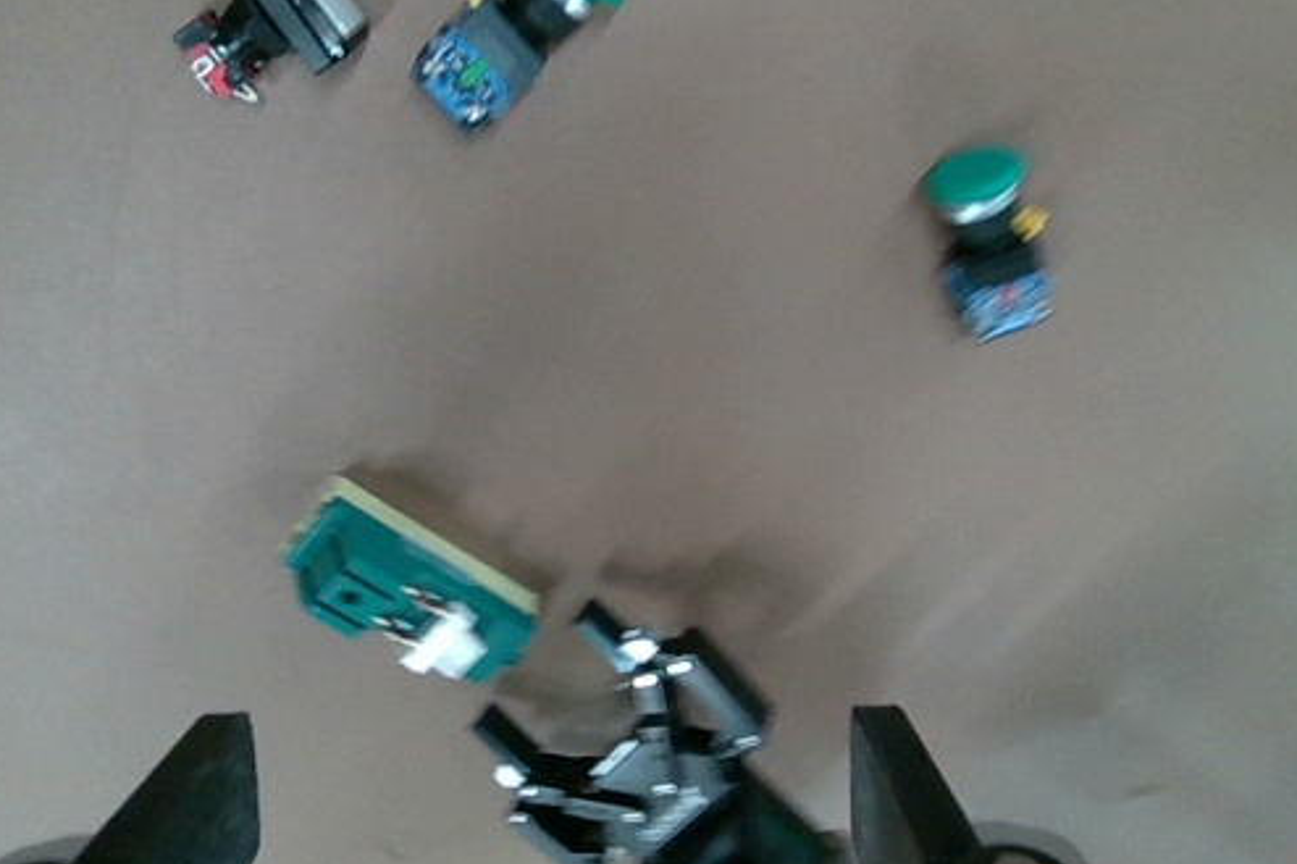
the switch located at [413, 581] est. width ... 5 centimeters
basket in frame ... nope
